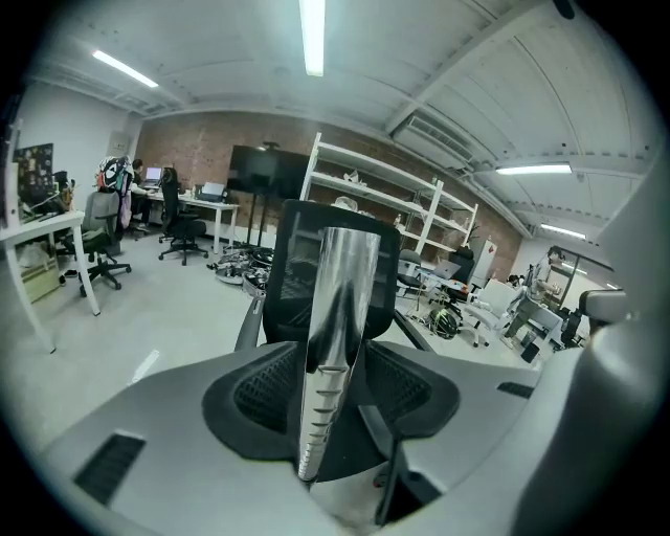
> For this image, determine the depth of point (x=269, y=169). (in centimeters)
Somewhere near 216.7 centimeters.
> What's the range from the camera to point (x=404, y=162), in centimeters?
270.6 centimeters, roughly.
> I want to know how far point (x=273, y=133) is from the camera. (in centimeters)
It's 232.8 centimeters away.
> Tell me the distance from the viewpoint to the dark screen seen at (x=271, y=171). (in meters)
Roughly 2.184 meters from the viewpoint.
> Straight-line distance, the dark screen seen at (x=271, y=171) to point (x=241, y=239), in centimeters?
The distance is about 142.5 centimeters.
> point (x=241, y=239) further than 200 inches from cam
No.
